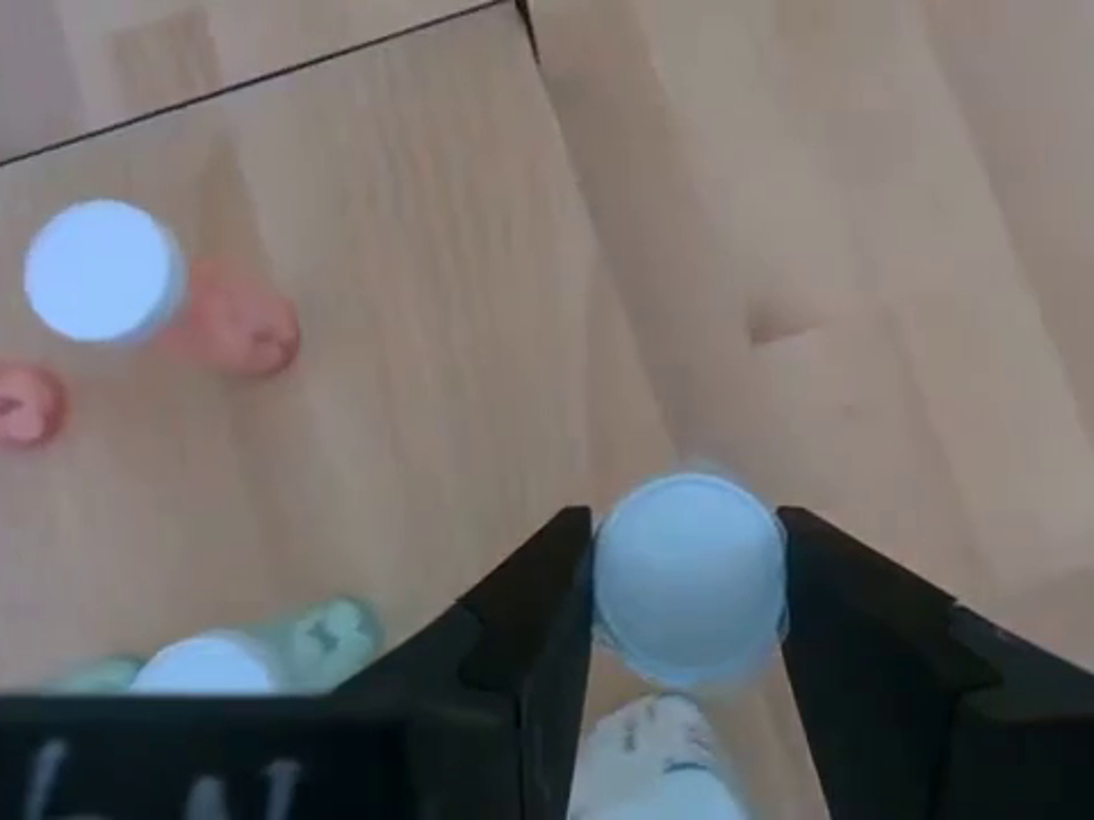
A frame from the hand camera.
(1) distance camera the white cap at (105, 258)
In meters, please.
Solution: 0.134
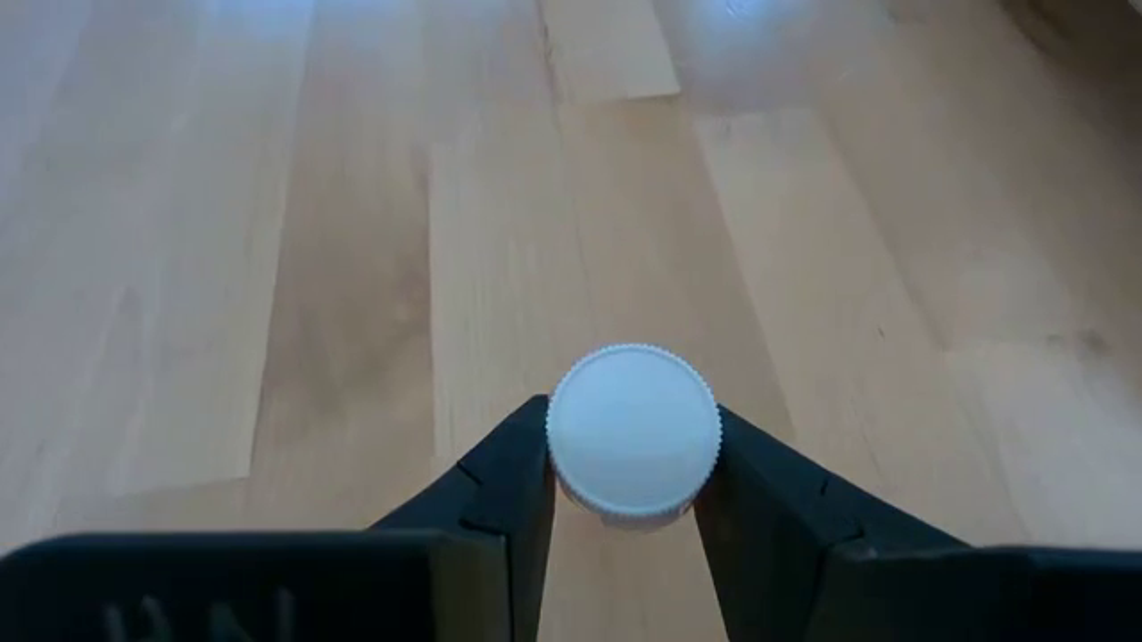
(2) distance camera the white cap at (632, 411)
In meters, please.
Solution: 0.087
